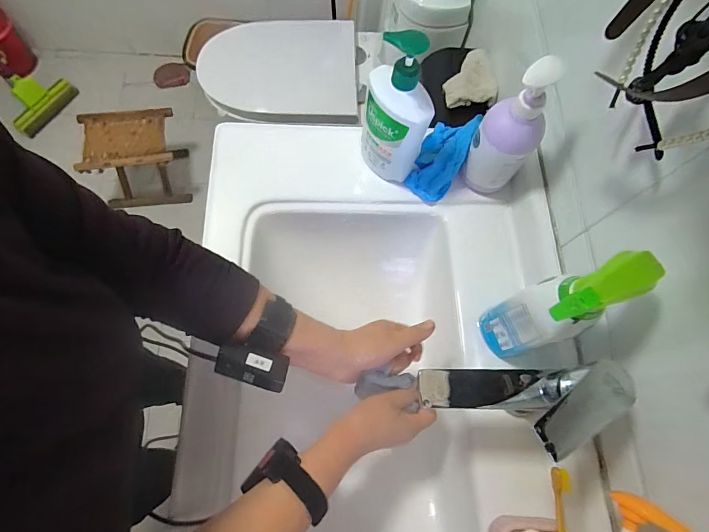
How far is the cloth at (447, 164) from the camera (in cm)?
57.4
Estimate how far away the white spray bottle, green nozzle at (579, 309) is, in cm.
41.4
